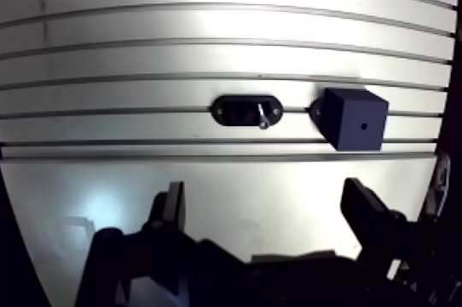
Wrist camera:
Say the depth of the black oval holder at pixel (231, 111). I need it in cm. 45.7
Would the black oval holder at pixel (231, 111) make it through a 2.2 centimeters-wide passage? no
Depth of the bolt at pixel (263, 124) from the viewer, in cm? 43.5
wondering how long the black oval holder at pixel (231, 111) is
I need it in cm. 10.7
